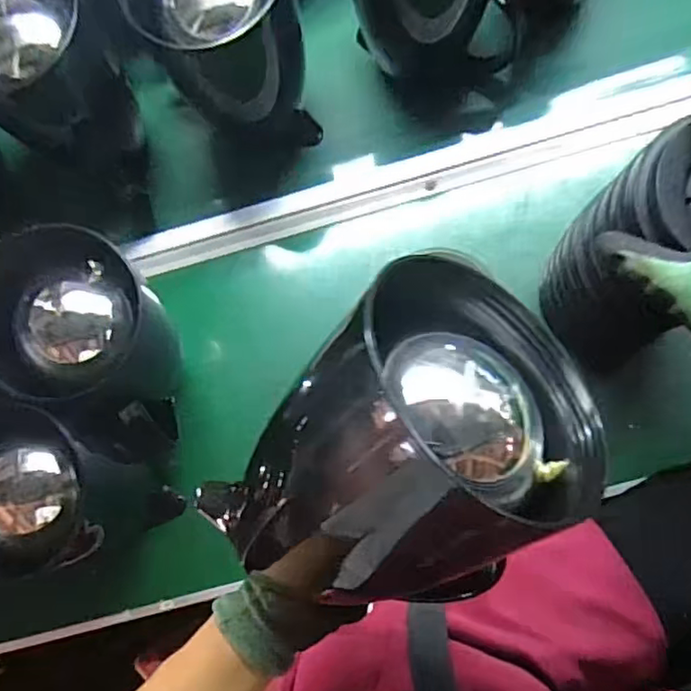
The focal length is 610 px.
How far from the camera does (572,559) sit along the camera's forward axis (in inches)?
19.35

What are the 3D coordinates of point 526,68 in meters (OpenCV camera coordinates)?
(0.188, -0.275, 0.679)

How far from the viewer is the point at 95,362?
48.3cm

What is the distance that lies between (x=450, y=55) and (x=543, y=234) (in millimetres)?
193

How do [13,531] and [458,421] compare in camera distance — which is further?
[13,531]

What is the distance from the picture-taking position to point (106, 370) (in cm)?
48.7

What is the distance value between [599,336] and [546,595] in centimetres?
24.7

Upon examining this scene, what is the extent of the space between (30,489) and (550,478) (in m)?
0.388

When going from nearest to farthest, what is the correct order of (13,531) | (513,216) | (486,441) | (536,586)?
(486,441) < (13,531) < (536,586) < (513,216)

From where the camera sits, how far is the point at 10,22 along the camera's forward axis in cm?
54.3

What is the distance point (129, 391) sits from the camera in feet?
1.645

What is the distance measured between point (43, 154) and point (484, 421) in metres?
0.516

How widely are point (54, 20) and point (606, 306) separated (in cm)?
53.4

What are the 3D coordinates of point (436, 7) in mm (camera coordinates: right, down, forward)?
(78, -277, 569)

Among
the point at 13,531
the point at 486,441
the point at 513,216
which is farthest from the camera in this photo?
the point at 513,216

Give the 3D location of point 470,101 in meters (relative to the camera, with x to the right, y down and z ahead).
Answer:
(0.132, -0.245, 0.682)

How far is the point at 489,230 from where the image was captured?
0.635m

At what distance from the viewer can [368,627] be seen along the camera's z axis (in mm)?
493

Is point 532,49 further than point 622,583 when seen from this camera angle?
Yes

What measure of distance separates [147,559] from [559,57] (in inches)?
26.99

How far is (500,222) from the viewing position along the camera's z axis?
0.635 metres

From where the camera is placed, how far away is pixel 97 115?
0.598 metres

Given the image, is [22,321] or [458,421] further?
[22,321]
